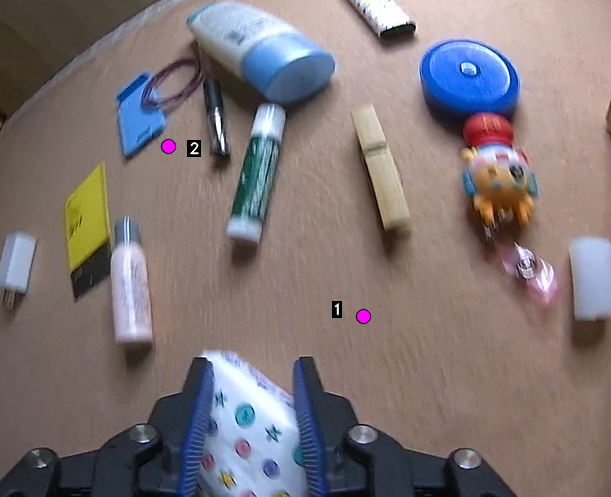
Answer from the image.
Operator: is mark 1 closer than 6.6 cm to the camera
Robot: nope
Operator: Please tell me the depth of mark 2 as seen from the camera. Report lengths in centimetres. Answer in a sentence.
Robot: From the lens, mark 2 is about 20.5 cm away.
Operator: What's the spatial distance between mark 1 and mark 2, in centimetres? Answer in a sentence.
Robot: The Euclidean distance from mark 1 to mark 2 measures 15.9 cm.
